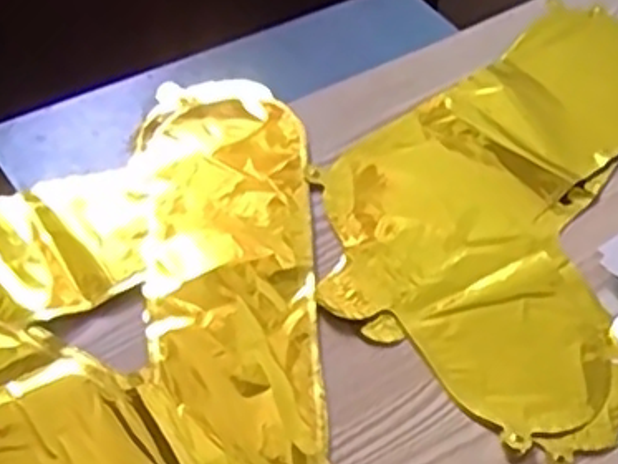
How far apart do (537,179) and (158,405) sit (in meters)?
0.33

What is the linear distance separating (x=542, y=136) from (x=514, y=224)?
0.10 metres

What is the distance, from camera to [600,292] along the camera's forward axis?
61.4 centimetres

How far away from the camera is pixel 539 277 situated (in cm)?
62.2

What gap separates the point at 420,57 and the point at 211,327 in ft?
1.05

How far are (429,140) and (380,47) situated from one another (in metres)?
0.21

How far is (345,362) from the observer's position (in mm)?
561

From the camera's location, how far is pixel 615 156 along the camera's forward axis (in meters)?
0.70

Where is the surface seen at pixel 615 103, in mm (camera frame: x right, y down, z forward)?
(244, -102, 745)

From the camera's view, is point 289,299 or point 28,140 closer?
point 289,299

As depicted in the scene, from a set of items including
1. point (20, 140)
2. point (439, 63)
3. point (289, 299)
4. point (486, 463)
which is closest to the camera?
point (486, 463)

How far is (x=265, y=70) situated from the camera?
2.718 ft

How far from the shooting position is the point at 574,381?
56.4cm

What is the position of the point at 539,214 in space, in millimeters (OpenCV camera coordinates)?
(163, -12, 658)

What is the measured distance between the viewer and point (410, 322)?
1.919ft

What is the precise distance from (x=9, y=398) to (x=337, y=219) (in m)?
0.24

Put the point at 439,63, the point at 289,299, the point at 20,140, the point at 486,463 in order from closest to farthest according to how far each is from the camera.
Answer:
the point at 486,463 → the point at 289,299 → the point at 20,140 → the point at 439,63

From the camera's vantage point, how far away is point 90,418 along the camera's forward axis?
0.51m

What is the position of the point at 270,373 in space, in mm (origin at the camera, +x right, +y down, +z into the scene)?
(-22, 84, 545)

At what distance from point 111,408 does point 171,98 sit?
0.949 ft

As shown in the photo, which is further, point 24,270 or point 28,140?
point 28,140

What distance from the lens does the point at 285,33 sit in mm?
827

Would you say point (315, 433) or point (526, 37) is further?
point (526, 37)
